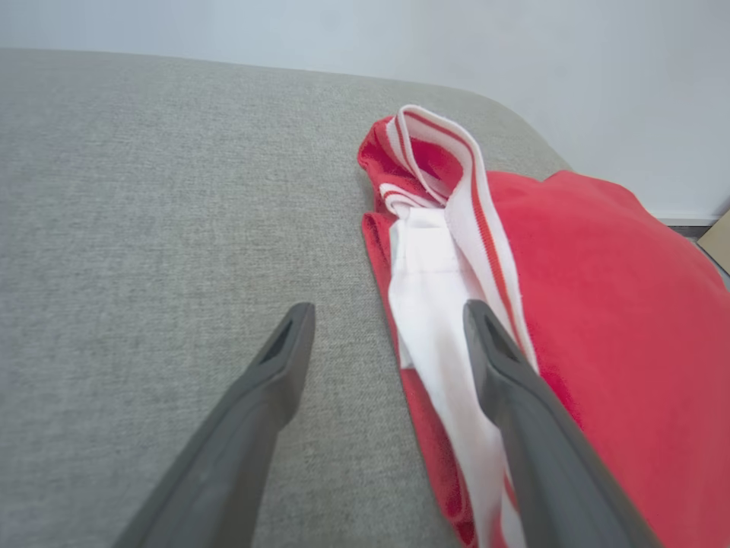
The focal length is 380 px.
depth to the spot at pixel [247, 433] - 72 mm.
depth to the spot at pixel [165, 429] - 104 mm.
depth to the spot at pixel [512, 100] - 512 mm.
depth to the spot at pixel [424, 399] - 117 mm.
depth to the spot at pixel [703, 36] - 475 mm.
